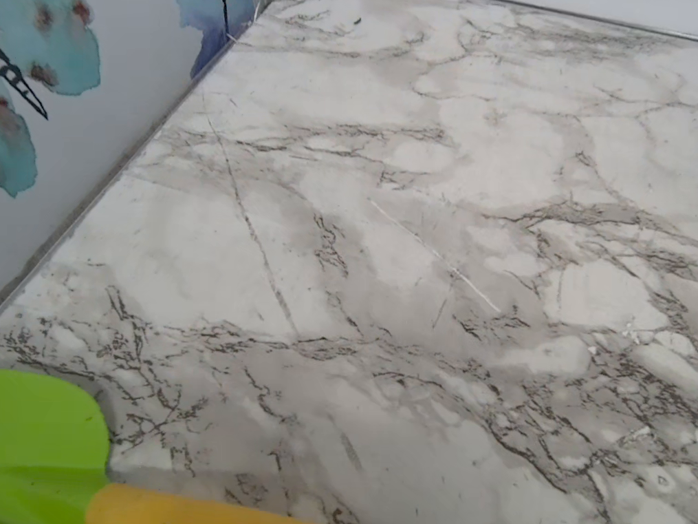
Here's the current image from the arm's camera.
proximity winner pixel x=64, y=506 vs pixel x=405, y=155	pixel x=64, y=506
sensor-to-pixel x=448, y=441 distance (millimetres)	183
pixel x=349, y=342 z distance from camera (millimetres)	212
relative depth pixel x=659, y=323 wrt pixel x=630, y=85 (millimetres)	-106
